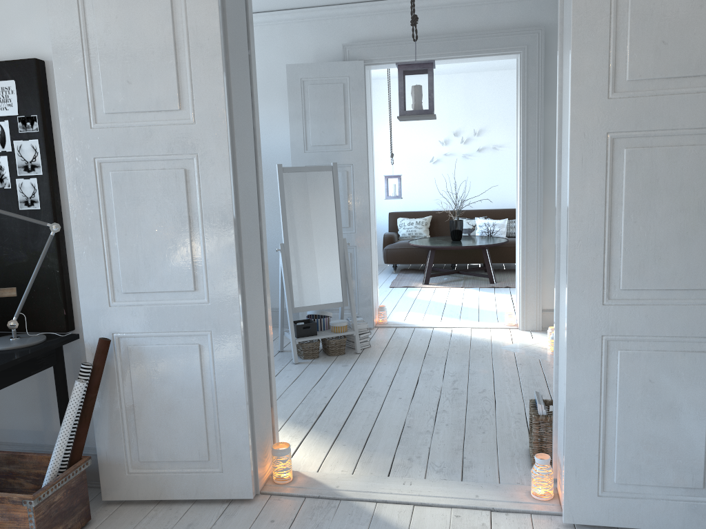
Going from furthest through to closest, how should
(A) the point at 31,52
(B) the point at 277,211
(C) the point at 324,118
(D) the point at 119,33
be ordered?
(B) the point at 277,211
(C) the point at 324,118
(A) the point at 31,52
(D) the point at 119,33

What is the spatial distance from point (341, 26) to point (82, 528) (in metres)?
4.33

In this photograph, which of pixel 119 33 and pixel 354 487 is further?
pixel 354 487

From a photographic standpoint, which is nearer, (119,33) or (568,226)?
(568,226)

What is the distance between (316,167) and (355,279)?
47.0 inches

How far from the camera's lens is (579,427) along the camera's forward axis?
2.28 metres

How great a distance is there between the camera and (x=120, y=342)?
255 cm

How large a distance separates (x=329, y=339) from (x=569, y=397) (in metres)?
2.90

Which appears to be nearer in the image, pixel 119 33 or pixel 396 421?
pixel 119 33

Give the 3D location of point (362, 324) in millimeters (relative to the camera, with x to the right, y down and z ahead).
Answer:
(80, 388, 4898)

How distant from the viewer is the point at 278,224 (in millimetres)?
5661

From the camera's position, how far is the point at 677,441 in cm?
222

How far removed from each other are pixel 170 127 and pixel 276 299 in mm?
3488

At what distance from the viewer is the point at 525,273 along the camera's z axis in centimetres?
522

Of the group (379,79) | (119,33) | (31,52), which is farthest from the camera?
(379,79)

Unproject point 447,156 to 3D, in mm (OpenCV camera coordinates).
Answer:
(1414, -1777, 9119)

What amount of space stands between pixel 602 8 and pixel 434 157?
23.6 ft

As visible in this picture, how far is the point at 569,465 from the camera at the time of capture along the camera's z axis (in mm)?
2315

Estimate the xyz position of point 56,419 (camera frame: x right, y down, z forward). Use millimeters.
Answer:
(-1384, 671, 2856)

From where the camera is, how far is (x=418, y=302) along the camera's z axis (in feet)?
21.9

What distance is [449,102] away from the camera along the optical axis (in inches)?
354

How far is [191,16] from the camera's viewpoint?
232 centimetres

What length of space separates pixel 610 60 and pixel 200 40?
4.87ft
